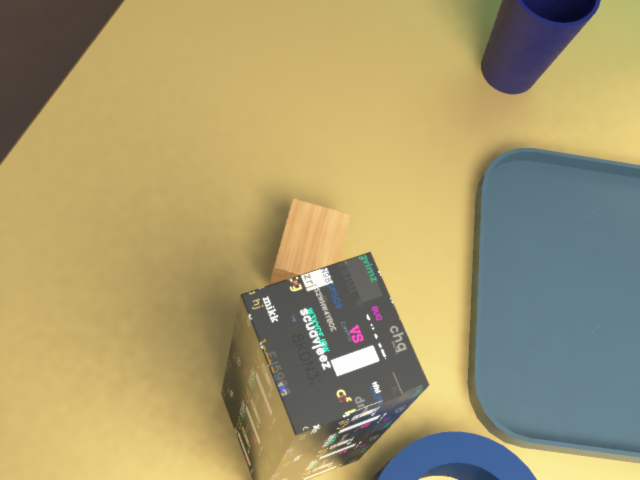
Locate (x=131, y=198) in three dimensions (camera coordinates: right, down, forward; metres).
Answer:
(-0.133, -0.029, 0.698)

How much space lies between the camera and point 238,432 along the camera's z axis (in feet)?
2.064

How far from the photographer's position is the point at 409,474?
0.601 metres

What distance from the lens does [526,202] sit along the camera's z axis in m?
0.738

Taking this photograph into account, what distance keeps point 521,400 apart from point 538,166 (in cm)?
18.4

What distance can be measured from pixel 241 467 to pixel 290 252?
14.4cm

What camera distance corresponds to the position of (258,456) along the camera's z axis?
1.900ft

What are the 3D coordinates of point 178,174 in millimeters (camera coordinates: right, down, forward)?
(-102, -47, 710)

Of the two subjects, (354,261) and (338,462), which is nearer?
(354,261)

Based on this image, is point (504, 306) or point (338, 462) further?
point (504, 306)

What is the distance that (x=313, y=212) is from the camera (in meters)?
0.676

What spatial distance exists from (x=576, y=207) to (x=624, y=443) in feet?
0.582

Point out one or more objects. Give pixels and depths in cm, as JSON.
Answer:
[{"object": "block", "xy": [309, 240], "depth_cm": 66.7}]

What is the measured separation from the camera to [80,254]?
26.63 inches

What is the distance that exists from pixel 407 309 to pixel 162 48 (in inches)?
10.67

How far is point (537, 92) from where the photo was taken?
782 millimetres

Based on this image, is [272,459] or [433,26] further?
[433,26]

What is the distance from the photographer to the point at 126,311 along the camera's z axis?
66.5cm
